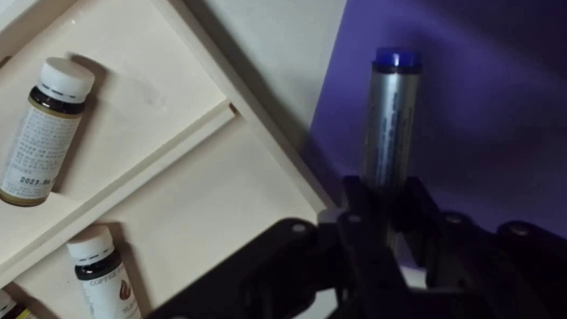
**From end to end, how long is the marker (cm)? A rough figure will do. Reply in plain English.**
Measured along its longest side, the marker is about 6 cm.

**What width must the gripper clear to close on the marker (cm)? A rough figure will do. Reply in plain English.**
Side to side, the width of the marker is about 2 cm.

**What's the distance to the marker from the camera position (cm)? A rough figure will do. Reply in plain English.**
From the lens, the marker is about 15 cm away.

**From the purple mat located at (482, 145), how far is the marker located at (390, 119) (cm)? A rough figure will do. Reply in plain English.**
Measured point to point, the purple mat and the marker are 10 cm apart.

